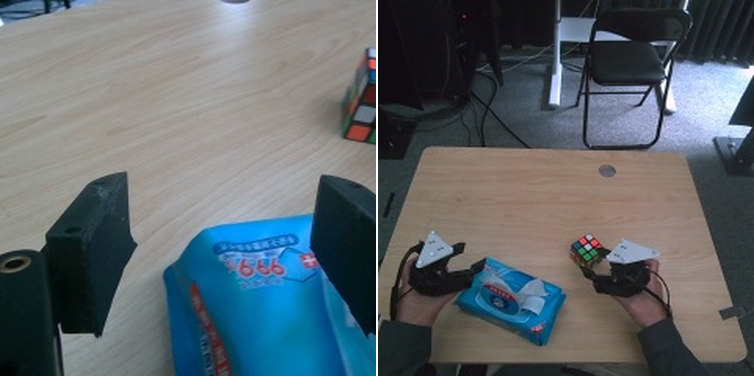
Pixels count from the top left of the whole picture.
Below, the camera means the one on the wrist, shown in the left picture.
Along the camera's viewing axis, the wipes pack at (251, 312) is 130 millimetres out.
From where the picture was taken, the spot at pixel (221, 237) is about 154 millimetres away.
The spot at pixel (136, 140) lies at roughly 290 millimetres from the camera.
